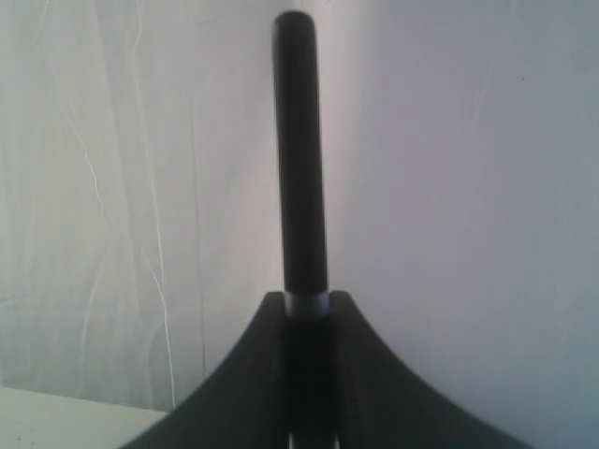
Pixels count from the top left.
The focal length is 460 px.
Which is nearest the camera out of pixel 137,36 and pixel 587,410?
=> pixel 587,410
hey which is further back, pixel 250,423 or pixel 28,209
=> pixel 28,209
How far does pixel 215,30 lie from the point of view of this shot? I need it in inches. Roughly is fine.
=> 21
At what distance from the camera does pixel 259,288 appear? I need it in inches. Roughly is fine.
=> 22
How far off is pixel 28,209 from pixel 215,30? I need it in inches. Roughly is fine.
=> 15
What's the depth of pixel 211,249 in this frame? I need it in inches. Roughly is fine.
=> 23
I need the actual distance from pixel 587,410 to pixel 250,423, not the on-screen one. I need it in inches. Roughly is fine.
=> 20
